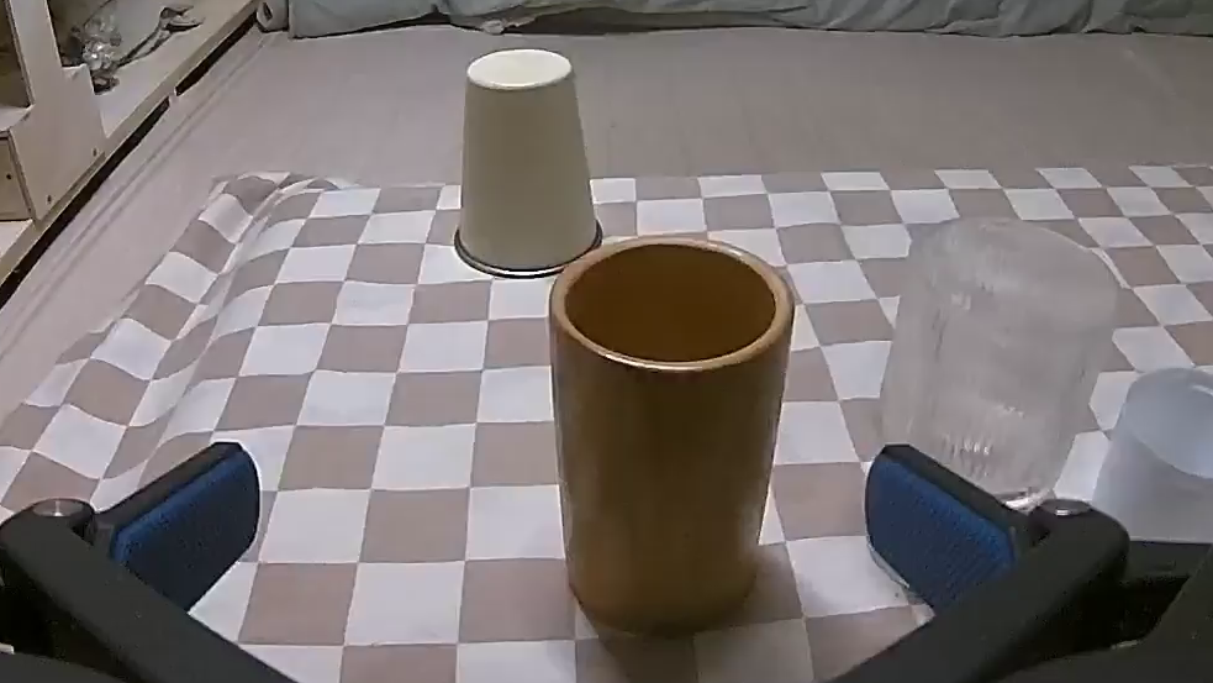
The brown cylindrical cup at (666, 430) is the target. Does the checkered cloth at (368, 362) need to go farther from the camera or closer to it to reach it? Answer with one word.

closer

If the gripper fingers can only open to 40 mm, is the cream paper cup at (525, 161) too wide to fit between them? Reply YES or NO.

YES.

Is the brown cylindrical cup at (666, 430) at a larger or smaller distance from the camera than the cream paper cup at (525, 161)? Say farther or closer.

closer

The checkered cloth at (368, 362) is fixed in place; which horizontal direction should the brown cylindrical cup at (666, 430) be shifted to reach it?

left

In the camera image, is the checkered cloth at (368, 362) up or down from the cream paper cup at (525, 161)?

down

In the camera image, is the brown cylindrical cup at (666, 430) up or down from the cream paper cup at (525, 161)?

down

